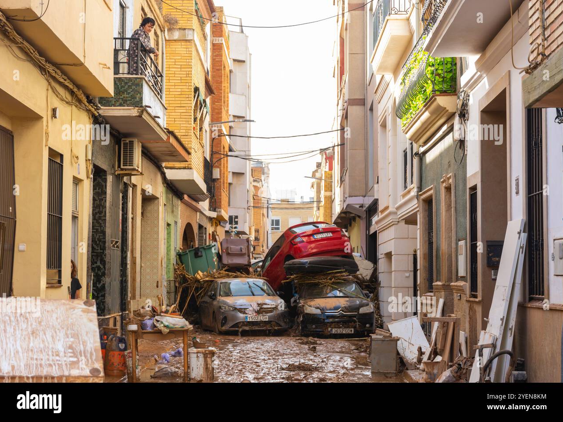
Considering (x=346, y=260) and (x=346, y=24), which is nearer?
(x=346, y=260)

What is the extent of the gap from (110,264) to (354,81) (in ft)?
48.8

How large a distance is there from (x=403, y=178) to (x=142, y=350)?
26.7 ft

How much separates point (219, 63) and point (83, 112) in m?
23.7

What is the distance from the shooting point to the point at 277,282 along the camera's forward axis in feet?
70.2

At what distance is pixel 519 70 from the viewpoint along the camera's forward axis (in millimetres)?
8069

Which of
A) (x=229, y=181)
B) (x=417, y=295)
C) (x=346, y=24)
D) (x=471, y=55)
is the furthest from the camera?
(x=229, y=181)

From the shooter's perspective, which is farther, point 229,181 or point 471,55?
point 229,181

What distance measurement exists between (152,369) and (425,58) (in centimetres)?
700

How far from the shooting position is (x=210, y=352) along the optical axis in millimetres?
9352

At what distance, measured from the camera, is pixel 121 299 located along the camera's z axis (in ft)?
51.8

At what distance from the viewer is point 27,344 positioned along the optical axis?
13.0 ft

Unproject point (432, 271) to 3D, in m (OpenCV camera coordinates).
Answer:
(3.05, 1.22, 14.00)

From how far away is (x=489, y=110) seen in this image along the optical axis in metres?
9.68

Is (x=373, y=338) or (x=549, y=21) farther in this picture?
(x=373, y=338)

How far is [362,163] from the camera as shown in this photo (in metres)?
26.4

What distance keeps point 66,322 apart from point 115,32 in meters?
11.3

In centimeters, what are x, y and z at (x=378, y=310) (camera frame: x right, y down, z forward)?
(281, 288, 2008)

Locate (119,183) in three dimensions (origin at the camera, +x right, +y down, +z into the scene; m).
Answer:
(-3.51, -0.59, 14.94)

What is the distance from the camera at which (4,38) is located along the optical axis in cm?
809

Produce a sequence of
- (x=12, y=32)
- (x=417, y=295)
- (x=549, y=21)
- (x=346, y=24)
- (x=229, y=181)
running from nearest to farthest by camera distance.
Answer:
(x=549, y=21), (x=12, y=32), (x=417, y=295), (x=346, y=24), (x=229, y=181)

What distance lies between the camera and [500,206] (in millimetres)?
9366

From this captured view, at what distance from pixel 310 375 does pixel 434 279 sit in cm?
408
